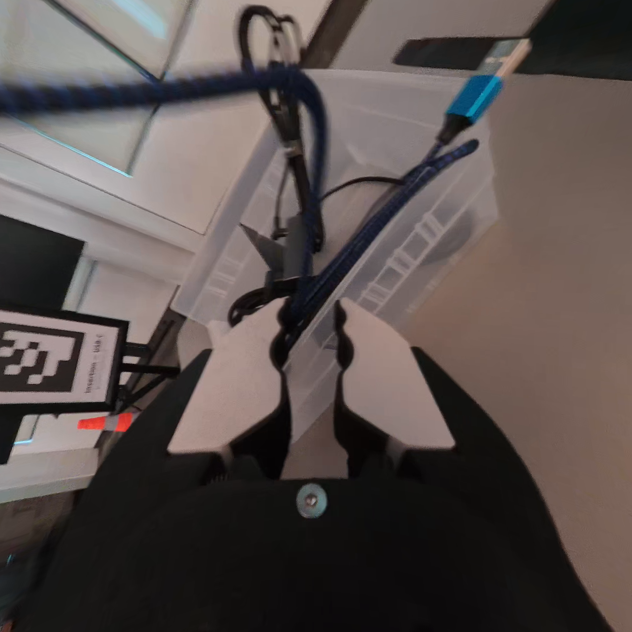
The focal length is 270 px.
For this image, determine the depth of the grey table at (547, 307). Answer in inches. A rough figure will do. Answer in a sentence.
The estimated depth of the grey table at (547, 307) from the camera is 6 inches.
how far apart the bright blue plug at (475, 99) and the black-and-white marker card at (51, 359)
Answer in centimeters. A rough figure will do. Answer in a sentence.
In the real scene, the bright blue plug at (475, 99) and the black-and-white marker card at (51, 359) are separated by 87 centimeters, point to point.
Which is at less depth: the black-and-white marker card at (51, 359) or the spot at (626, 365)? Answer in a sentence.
The black-and-white marker card at (51, 359) and the spot at (626, 365) differ in depth, and the closer of them is the spot at (626, 365).
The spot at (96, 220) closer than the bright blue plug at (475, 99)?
nope
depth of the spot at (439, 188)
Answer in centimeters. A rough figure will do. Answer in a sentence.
From the lens, the spot at (439, 188) is about 13 centimeters away.
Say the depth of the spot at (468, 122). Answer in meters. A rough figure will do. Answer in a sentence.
The range from the camera to the spot at (468, 122) is 0.10 meters.
